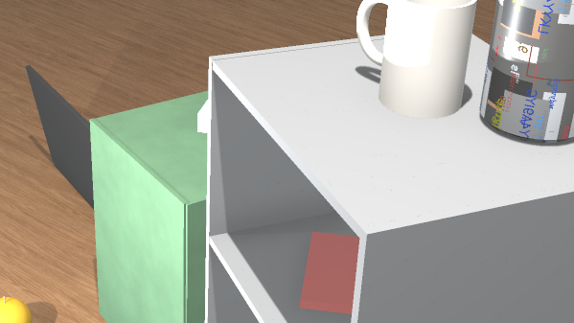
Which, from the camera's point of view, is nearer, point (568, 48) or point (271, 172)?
point (568, 48)

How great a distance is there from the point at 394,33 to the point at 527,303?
0.746 feet

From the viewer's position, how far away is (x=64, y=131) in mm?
1618

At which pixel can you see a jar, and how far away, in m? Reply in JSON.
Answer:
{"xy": [550, 29], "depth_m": 0.688}

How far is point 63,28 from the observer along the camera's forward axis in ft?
7.807

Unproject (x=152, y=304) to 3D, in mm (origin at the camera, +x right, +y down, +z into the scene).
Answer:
(-173, 184, 1242)

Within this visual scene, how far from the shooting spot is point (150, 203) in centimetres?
116.8

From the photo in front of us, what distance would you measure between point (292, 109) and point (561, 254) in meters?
0.232

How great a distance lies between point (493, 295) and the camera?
694 mm

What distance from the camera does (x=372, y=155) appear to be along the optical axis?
0.707 meters

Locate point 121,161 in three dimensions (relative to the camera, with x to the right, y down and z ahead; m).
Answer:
(-0.209, 0.000, 1.212)

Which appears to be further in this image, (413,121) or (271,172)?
(271,172)

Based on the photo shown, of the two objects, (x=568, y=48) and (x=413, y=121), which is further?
(x=413, y=121)

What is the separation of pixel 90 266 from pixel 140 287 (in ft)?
0.925

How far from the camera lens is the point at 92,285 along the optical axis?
147.8cm

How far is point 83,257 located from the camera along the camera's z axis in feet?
5.054

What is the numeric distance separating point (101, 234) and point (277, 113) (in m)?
0.642

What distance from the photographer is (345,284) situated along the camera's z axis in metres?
0.864
